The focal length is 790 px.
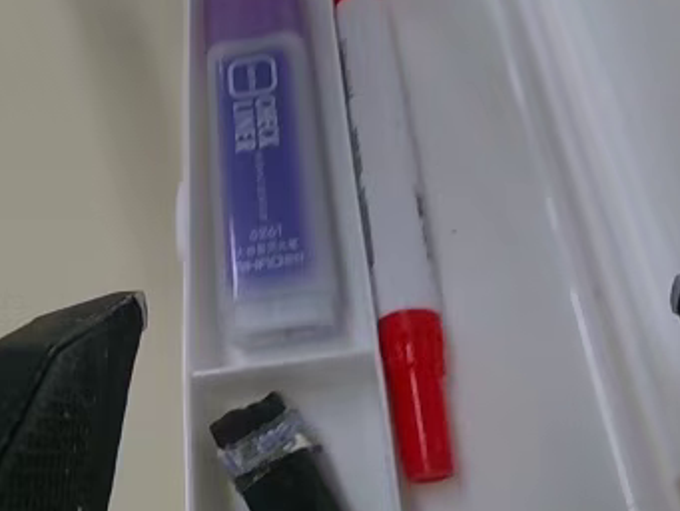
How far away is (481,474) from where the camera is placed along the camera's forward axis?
0.538 feet

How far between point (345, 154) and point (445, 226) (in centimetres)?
3.0

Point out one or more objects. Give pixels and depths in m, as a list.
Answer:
- red marker (389, 230): 0.184 m
- purple highlighter (264, 180): 0.178 m

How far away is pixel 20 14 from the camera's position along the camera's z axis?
0.809ft

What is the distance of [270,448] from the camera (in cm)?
15.6

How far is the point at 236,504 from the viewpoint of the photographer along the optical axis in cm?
16.8

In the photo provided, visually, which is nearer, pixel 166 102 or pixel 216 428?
pixel 216 428

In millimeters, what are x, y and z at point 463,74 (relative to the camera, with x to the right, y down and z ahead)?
(34, -49, 211)

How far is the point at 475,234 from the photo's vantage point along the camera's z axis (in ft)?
0.622

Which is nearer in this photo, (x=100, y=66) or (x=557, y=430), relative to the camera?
(x=557, y=430)

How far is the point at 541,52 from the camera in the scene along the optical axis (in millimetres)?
209

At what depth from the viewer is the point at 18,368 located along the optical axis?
0.074 m

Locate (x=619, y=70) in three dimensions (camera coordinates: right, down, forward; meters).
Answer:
(0.067, -0.044, 0.187)

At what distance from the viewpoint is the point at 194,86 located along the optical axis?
0.691 ft

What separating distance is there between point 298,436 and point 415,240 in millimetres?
53

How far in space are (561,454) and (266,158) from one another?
91 millimetres

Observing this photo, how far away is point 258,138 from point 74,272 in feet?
0.202
